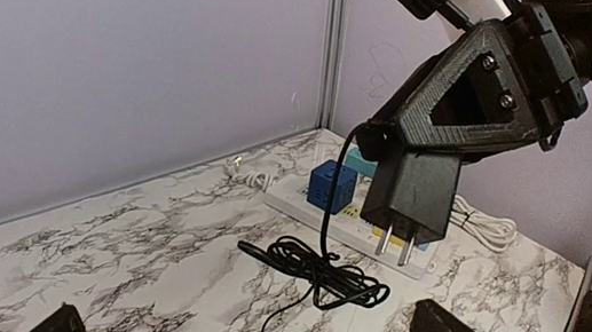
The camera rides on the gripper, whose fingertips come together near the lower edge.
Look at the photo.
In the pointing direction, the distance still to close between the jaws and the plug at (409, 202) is 61 millimetres.
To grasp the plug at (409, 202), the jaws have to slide right.
